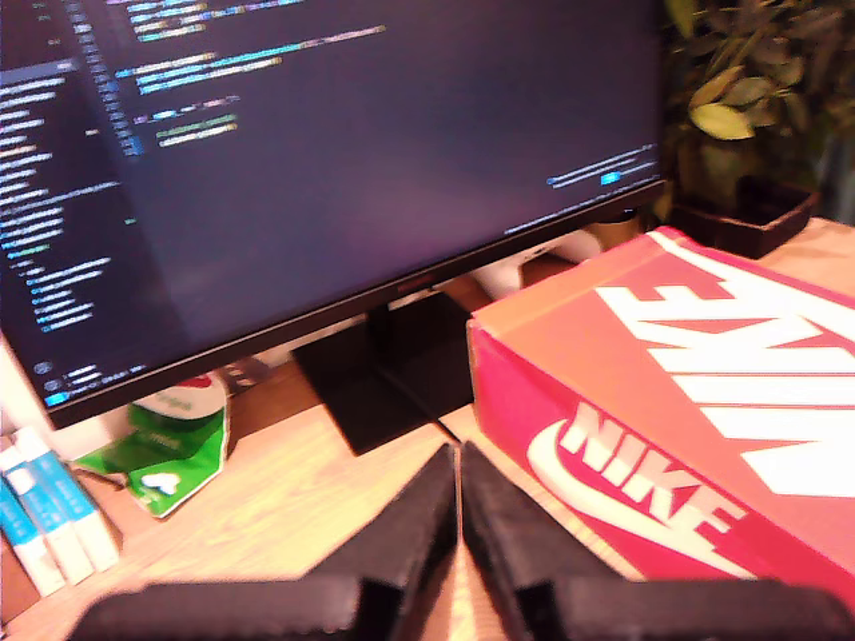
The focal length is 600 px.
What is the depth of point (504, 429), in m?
0.471
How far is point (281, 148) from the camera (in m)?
0.405
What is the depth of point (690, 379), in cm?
36.7
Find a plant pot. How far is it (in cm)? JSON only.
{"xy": [762, 234], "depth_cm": 64.9}
